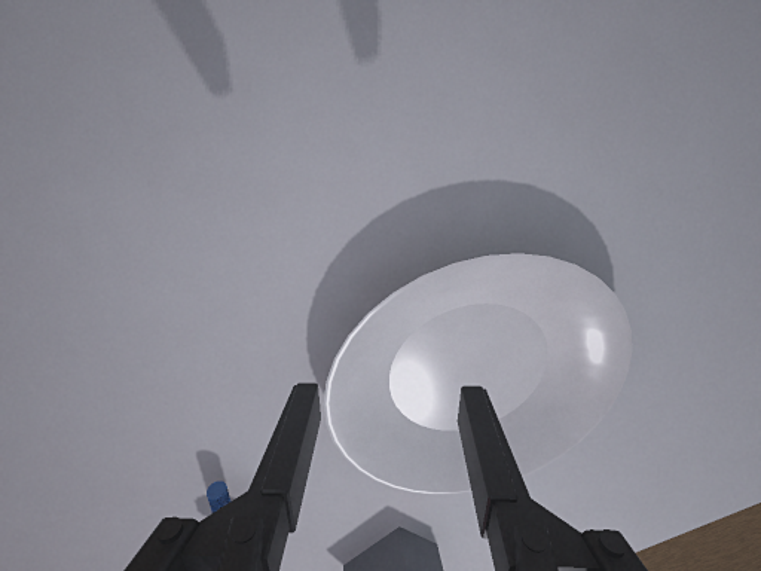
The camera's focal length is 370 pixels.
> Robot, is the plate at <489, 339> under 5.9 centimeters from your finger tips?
No.
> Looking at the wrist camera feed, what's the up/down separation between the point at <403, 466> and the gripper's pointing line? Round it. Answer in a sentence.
Looking through the wrist camera, the vertical separation between the gripper's forward line and the point at <403, 466> is 12 centimeters down.
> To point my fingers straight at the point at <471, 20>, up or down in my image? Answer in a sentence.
In the gripper's camera frame, the direction toward the point at <471, 20> is up.
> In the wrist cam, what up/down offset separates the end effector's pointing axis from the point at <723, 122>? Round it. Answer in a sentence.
Relative to where the jaws point in the wrist view, the point at <723, 122> is 8 centimeters up.
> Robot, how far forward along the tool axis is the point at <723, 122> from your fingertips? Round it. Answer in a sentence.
Only counting the approach direction, the point at <723, 122> is forward of the fingertip plane by 10 centimeters.
